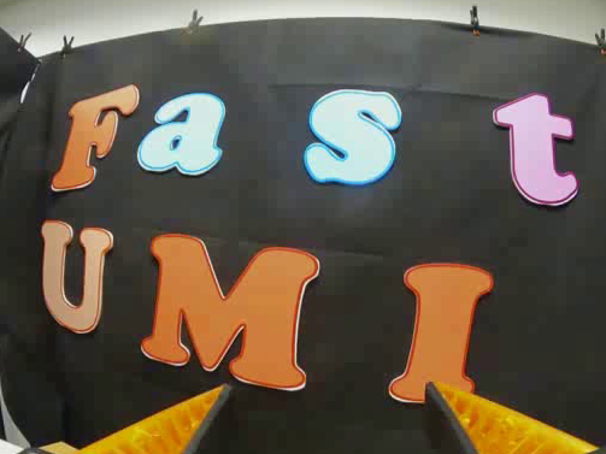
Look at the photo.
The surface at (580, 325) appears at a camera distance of 55.6cm.
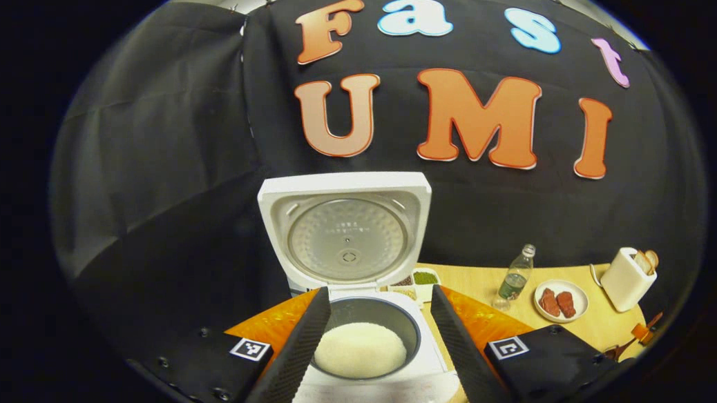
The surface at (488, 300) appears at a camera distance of 47.6cm.
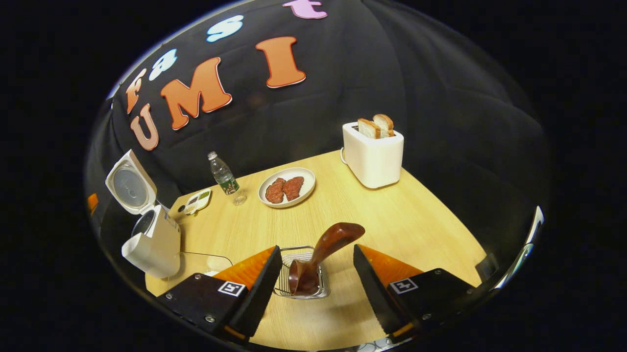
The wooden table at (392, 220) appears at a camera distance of 31.5cm.
